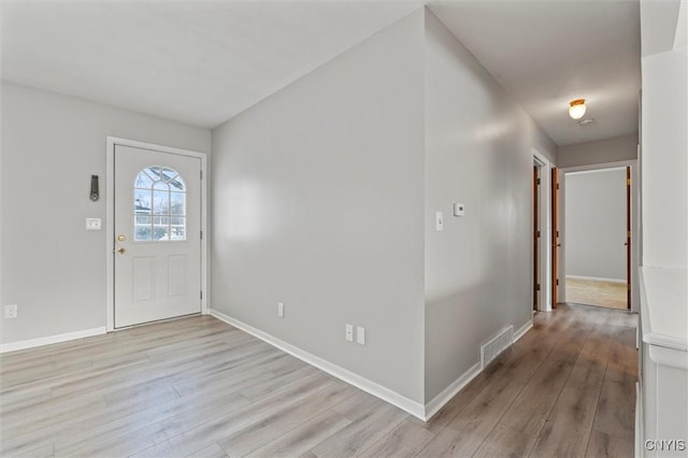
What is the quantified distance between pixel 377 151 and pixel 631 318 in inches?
170

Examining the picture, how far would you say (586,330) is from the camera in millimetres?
3619

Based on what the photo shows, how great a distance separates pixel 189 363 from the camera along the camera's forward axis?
8.88ft

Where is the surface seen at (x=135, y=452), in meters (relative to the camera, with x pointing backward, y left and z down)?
(-1.64, 1.07, 1.15)

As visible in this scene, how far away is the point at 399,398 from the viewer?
206 centimetres

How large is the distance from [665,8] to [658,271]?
113 cm

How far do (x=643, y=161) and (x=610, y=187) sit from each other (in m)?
6.84

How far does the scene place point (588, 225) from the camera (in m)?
7.37

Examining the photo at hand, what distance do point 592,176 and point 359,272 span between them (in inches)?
297

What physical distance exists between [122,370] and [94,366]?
30 centimetres

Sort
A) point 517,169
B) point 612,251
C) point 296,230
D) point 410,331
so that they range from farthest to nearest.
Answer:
point 612,251, point 517,169, point 296,230, point 410,331

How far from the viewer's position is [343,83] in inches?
96.4

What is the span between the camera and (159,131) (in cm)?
390

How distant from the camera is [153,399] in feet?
7.02

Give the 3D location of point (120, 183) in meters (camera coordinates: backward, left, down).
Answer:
(-3.62, 2.54, -0.52)

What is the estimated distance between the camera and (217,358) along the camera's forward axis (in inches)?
111

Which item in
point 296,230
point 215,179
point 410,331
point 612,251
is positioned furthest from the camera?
point 612,251

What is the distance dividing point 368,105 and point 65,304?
360cm

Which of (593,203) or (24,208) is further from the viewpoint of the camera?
(593,203)

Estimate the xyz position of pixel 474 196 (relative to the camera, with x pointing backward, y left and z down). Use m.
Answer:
(-2.55, -1.05, -0.26)

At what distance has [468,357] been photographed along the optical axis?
95.2 inches

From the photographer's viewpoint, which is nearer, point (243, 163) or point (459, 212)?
point (459, 212)

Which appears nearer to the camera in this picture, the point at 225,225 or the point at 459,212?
the point at 459,212
